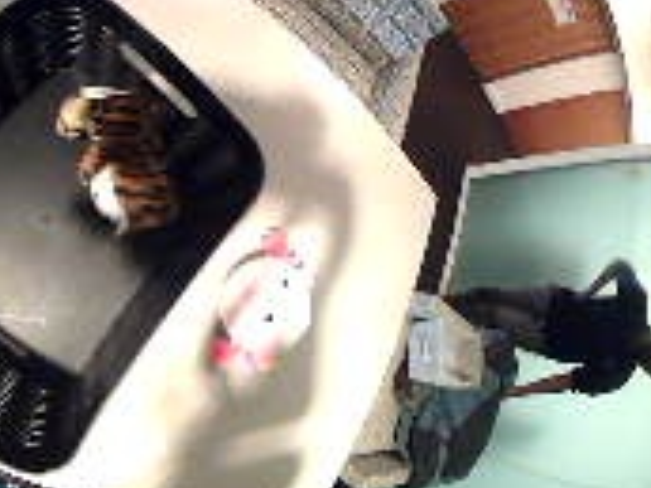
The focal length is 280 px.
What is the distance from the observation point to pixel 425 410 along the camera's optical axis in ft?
4.071

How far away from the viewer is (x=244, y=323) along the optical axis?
0.301m

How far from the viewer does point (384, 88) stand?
3.738ft

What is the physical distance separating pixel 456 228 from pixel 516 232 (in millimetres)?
570

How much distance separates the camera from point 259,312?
30.3cm

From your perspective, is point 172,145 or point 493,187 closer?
point 172,145

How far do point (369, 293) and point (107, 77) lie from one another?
0.544 meters

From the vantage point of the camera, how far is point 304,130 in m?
0.459

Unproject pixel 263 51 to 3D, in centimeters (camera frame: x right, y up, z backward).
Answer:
(-8.9, 32.4, -41.0)

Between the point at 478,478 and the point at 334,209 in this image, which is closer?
the point at 334,209

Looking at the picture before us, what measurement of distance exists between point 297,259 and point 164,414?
0.297 metres

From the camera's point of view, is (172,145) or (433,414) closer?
(172,145)

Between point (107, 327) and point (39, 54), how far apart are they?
321 millimetres

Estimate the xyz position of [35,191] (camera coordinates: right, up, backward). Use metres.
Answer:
(-0.304, 0.064, -0.199)

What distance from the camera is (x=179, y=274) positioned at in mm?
221

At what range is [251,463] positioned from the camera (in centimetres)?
37.5

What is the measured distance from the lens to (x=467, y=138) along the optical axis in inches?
124.39

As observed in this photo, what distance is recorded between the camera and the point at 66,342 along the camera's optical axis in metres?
0.216

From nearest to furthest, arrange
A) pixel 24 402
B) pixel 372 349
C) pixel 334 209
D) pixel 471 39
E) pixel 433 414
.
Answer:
pixel 24 402
pixel 334 209
pixel 372 349
pixel 433 414
pixel 471 39

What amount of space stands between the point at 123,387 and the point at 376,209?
0.528 meters

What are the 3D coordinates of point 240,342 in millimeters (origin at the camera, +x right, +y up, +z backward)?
(-97, -117, -310)

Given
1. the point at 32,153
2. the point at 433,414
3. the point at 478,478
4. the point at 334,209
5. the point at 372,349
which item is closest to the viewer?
the point at 32,153

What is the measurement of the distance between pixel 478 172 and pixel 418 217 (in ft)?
8.388
